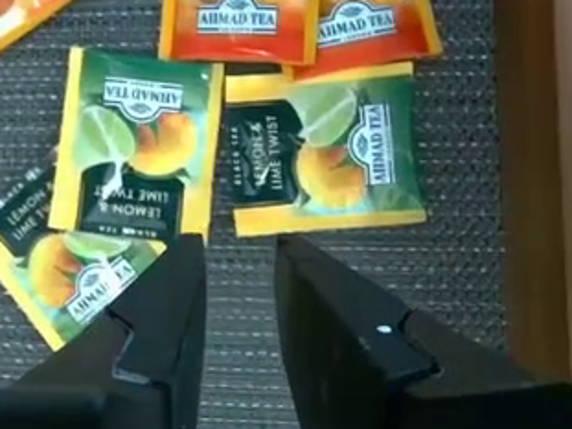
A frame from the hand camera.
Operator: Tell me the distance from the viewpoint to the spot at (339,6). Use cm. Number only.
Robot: 24.3
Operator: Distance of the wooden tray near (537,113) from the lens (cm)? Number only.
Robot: 22.4
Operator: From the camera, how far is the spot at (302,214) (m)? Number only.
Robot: 0.250
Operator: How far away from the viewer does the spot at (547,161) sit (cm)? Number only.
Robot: 21.9
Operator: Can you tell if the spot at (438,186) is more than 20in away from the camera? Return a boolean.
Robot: False
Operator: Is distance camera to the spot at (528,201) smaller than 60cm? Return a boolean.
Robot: True
